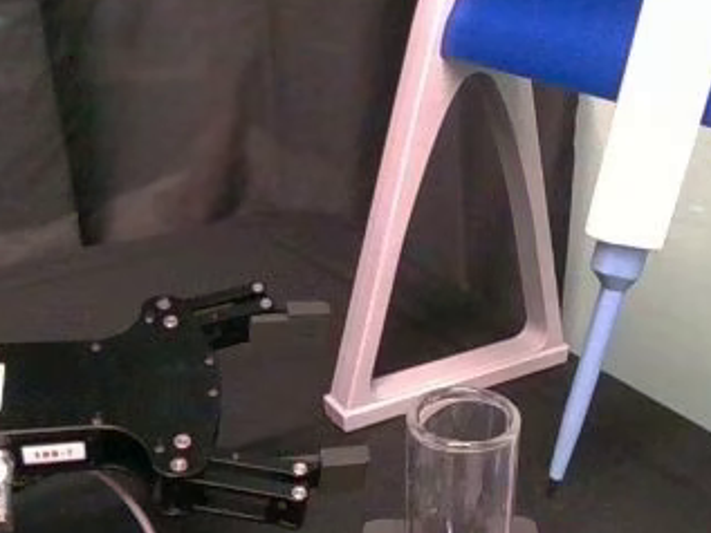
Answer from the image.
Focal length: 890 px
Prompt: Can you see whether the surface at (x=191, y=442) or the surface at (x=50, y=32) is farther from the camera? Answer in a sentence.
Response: Of the surface at (x=191, y=442) and the surface at (x=50, y=32), the more remote from the camera is the surface at (x=50, y=32).

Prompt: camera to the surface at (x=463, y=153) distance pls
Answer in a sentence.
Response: The image puts the surface at (x=463, y=153) at a depth of 34.1 inches.

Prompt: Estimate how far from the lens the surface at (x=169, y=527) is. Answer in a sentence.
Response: Along the camera's viewing axis, the surface at (x=169, y=527) is 16.8 inches out.

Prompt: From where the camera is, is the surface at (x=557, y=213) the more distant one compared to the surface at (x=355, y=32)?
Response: yes

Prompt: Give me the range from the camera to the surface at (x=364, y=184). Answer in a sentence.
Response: Looking through the camera, the surface at (x=364, y=184) is about 32.8 inches away.

